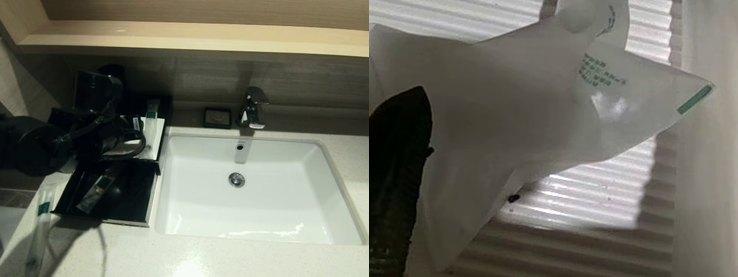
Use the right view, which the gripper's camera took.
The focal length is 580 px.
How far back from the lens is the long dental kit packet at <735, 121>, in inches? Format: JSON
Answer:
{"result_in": 6.7}
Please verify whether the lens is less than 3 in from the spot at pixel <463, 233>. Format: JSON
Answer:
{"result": false}
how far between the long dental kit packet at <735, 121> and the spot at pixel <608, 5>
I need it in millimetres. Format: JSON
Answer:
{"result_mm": 55}
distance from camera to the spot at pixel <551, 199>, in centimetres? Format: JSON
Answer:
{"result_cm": 16.8}
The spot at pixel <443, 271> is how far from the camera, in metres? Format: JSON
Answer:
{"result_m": 0.158}
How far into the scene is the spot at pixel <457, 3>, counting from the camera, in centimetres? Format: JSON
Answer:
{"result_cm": 17.4}
